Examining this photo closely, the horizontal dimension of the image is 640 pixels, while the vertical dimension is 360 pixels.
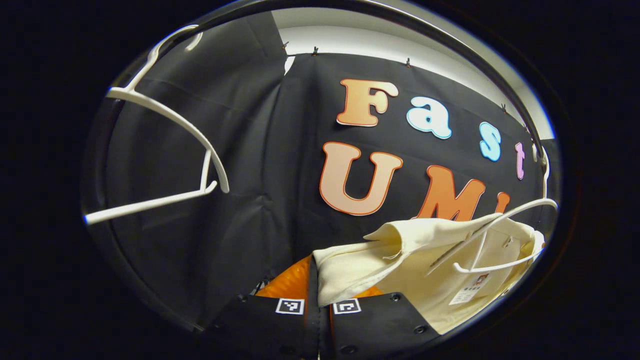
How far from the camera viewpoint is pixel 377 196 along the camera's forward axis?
1.991ft

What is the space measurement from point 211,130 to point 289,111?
0.432 metres

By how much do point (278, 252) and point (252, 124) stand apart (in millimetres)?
709

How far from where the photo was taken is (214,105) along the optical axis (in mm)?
381

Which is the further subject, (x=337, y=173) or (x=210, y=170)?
(x=337, y=173)

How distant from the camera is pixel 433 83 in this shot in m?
0.565

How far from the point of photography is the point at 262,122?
2.119 feet

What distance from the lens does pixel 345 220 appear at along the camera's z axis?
665 mm

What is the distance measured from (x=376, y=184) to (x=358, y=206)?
12.5cm

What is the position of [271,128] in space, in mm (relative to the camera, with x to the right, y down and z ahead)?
(-221, -282, 674)

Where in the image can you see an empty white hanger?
(165, 149)

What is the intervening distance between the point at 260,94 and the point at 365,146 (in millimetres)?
550

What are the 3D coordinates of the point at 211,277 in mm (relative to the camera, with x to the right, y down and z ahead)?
(-456, 454, 440)

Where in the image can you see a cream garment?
[425,260]

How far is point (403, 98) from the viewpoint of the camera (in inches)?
24.21

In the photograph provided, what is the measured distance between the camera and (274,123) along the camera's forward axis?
682mm

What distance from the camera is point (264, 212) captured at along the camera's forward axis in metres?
0.664

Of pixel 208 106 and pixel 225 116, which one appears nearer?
pixel 208 106

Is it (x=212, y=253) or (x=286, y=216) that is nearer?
(x=212, y=253)
